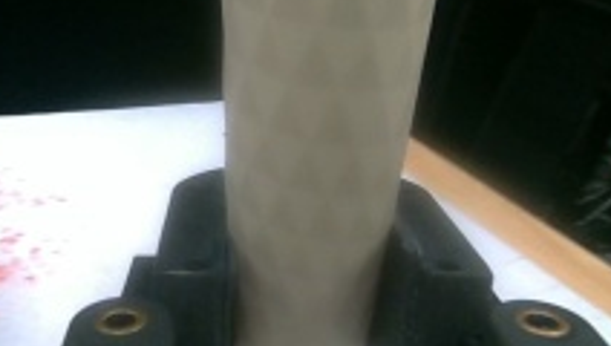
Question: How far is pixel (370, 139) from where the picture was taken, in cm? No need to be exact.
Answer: 8

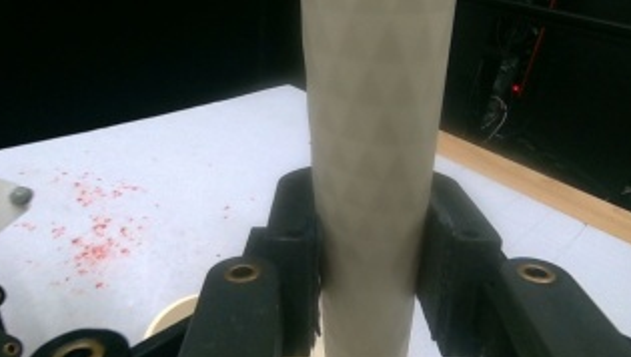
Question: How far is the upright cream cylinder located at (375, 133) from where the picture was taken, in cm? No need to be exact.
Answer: 7

